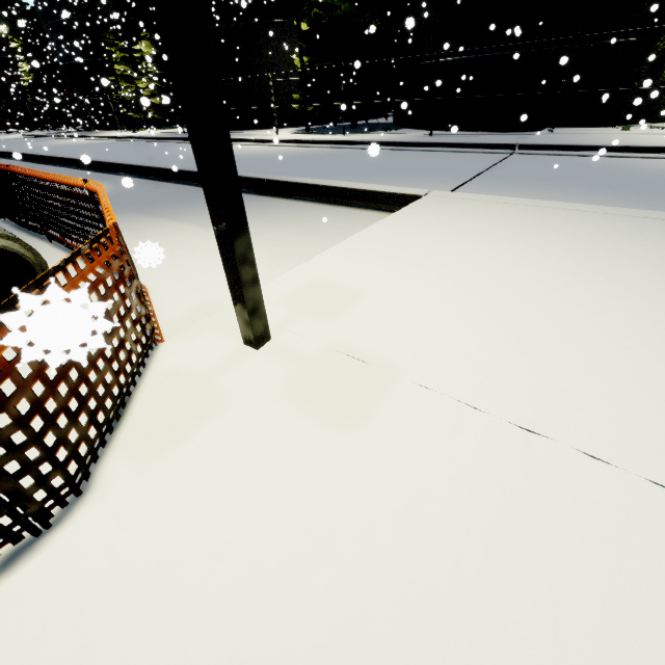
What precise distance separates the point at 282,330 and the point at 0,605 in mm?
2224

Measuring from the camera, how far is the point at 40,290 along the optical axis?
1701mm

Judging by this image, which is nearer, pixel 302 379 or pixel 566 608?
pixel 566 608

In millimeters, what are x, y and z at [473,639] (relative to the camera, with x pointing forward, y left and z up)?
(1271, -538, -1174)

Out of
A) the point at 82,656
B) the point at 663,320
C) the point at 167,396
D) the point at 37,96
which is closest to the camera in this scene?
the point at 82,656

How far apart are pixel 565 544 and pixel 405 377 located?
4.10 ft

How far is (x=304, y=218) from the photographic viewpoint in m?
7.38

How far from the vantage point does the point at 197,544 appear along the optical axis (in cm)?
160

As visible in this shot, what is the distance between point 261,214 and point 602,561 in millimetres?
7944

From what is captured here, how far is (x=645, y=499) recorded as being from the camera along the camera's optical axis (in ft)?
5.43

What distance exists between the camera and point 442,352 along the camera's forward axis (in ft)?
8.69

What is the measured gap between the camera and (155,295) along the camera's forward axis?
4.07m

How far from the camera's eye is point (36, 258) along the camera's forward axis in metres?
3.97

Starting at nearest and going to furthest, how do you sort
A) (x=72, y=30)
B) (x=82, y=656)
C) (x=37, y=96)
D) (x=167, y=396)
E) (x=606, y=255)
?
(x=82, y=656)
(x=167, y=396)
(x=606, y=255)
(x=72, y=30)
(x=37, y=96)

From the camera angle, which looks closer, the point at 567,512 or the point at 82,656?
the point at 82,656

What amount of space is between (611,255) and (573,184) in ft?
16.8

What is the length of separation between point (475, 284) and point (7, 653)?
4.00 metres

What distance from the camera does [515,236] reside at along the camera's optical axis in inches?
180

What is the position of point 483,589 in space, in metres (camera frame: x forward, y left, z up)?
(1.39, -0.63, -1.08)

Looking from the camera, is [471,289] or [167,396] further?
[471,289]

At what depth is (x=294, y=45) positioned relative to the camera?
74.7 ft

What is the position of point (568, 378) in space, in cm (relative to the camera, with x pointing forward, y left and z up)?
(235, -167, -33)

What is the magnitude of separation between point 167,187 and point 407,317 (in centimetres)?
1114
